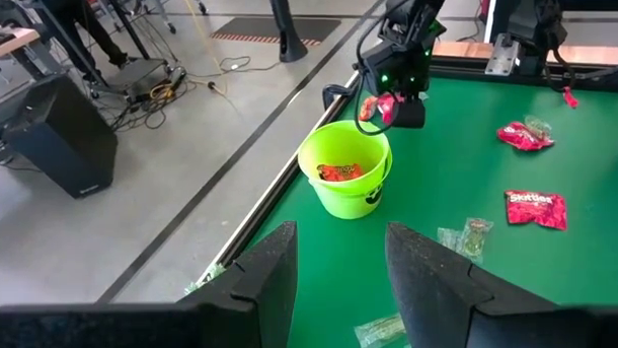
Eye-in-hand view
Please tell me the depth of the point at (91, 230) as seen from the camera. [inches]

~77.0 in

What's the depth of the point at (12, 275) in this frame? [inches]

~73.0 in

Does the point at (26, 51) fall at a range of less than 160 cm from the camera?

nope

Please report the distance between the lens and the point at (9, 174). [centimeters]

~260.4 cm

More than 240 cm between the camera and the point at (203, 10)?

yep

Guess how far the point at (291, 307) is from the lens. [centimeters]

~9.3 cm

